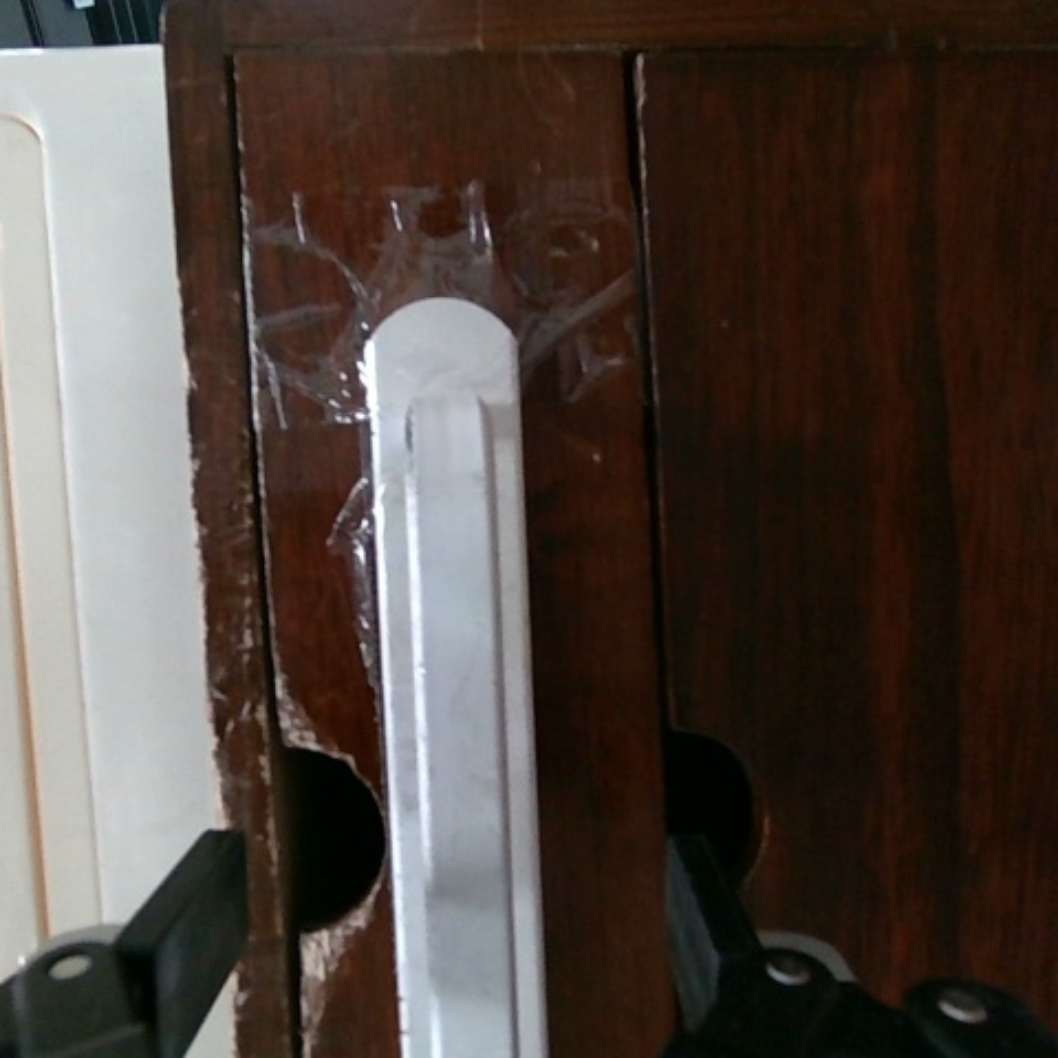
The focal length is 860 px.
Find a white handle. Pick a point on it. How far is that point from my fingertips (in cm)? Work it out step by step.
Where the fingertips would meet: at (445, 815), depth ≈ 16.3 cm
White handle: at (452, 706), depth ≈ 16.1 cm
Forward = object depth - fingertip depth = 16.1 - 16.3 = -0.2 cm
Right of the fingertips ≈ 0.2 cm
Down from the fingertips ≈ -2.1 cm
Distance = √(forward² + right² + down²) = √((-0.2)² + 0.2² + (-2.1)²) = 2.1 cm
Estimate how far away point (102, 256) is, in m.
0.180
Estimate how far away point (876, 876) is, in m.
0.189
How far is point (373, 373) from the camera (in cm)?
17.2
